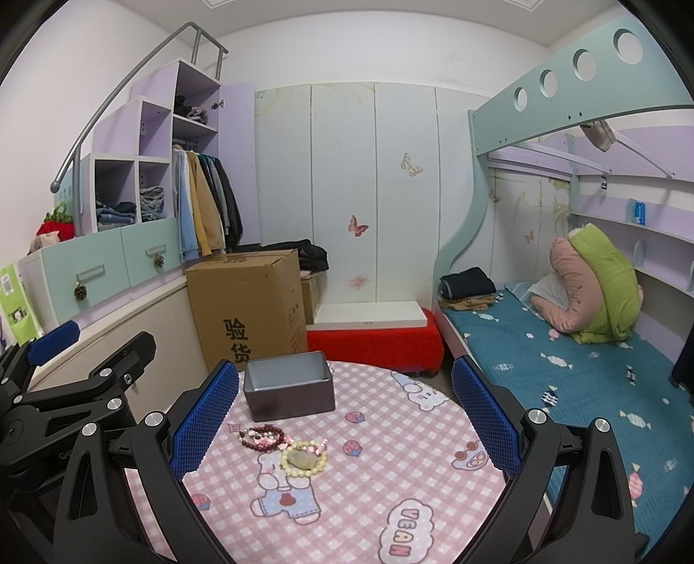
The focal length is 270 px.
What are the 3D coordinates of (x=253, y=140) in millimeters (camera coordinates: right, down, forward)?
(-556, -927, 1433)

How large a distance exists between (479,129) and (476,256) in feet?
2.727

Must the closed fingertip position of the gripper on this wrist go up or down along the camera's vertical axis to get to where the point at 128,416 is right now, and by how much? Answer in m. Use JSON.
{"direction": "down", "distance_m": 0.017}

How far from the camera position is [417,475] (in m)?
0.279

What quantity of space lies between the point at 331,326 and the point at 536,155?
1.807 m

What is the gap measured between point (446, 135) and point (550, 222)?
0.987 meters

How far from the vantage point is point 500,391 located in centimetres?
7.9

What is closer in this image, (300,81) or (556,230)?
(300,81)

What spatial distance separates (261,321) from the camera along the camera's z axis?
3.446 feet

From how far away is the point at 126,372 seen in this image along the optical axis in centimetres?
9.3

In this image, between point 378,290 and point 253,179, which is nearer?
point 253,179

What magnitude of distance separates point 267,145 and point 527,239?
1865mm

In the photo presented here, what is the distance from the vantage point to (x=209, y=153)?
4.679 feet

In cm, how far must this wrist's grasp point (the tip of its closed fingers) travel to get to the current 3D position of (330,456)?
28.0

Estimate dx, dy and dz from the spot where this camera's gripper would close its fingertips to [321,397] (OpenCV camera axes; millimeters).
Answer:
(-34, 136, 274)

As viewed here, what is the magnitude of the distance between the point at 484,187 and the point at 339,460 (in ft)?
5.592

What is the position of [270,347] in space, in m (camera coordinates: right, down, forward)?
(-0.307, 0.249, 1.092)

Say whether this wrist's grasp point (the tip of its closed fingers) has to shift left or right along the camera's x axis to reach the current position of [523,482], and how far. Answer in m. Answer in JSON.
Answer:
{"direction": "right", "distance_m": 0.043}

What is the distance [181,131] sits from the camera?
1.154m

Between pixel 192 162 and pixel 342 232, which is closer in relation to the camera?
pixel 192 162

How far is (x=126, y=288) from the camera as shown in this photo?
782mm

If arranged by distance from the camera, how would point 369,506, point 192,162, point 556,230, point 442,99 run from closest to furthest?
1. point 369,506
2. point 192,162
3. point 442,99
4. point 556,230

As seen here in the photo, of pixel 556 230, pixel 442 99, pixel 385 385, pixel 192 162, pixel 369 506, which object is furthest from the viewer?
pixel 556 230

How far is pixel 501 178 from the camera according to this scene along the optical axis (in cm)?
143.9

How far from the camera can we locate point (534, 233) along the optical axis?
1514 mm

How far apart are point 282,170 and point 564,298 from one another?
1.822 metres

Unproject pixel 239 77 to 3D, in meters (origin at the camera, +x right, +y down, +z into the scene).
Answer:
(-0.718, -1.470, 1.331)
